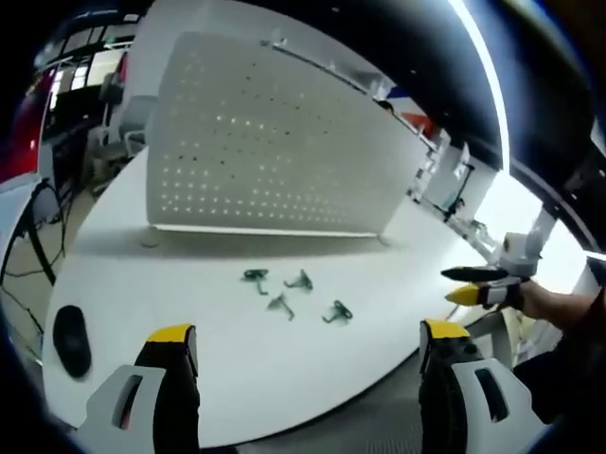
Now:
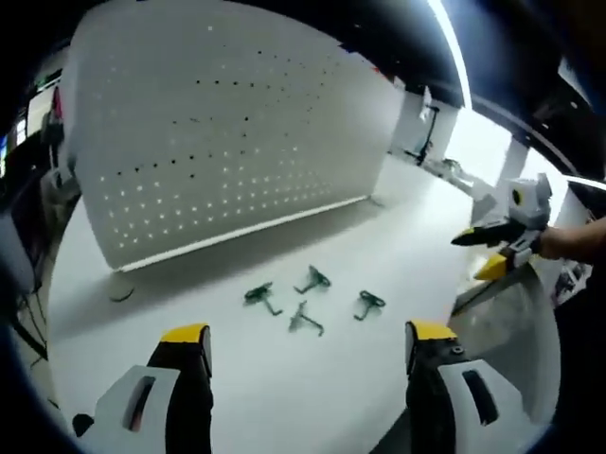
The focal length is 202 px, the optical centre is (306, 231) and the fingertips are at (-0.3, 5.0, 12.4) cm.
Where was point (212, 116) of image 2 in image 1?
[260, 129]
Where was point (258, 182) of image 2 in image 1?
[281, 196]
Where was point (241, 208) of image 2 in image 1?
[263, 213]
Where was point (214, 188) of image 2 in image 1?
[247, 191]
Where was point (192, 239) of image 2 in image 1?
[219, 224]
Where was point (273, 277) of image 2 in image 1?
[270, 268]
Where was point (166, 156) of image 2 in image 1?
[218, 155]
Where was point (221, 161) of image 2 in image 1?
[257, 171]
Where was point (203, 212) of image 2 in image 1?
[233, 206]
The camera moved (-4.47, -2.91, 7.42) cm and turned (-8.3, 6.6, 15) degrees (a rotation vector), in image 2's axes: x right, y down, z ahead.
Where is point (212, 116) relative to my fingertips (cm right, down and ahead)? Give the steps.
Same point in image 1: (260, 129)
Lens distortion: too large to triangulate
Depth ~ 20.7 cm
Right of the camera ~ -12.0 cm
Down from the camera ~ -14.7 cm
From the fingertips = (right, down, depth) - fingertips = (-12.0, -14.7, 20.7) - (-0.3, 5.0, 12.4) = (-11.7, -19.7, 8.3) cm
Is that point where the fingertips would close? no
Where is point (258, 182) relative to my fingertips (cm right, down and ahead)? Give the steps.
Same point in image 1: (281, 196)
Lens distortion: too large to triangulate
Depth ~ 32.1 cm
Right of the camera ~ -7.9 cm
Down from the camera ~ -8.2 cm
From the fingertips = (right, down, depth) - fingertips = (-7.9, -8.2, 32.1) - (-0.3, 5.0, 12.4) = (-7.6, -13.2, 19.7) cm
Is that point where the fingertips would close? no
